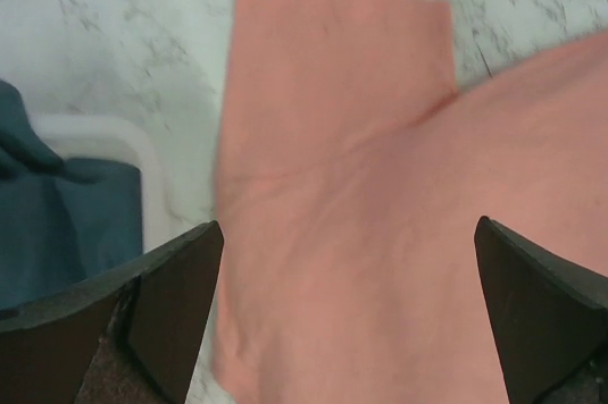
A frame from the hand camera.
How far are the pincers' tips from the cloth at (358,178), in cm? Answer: 22.3 cm
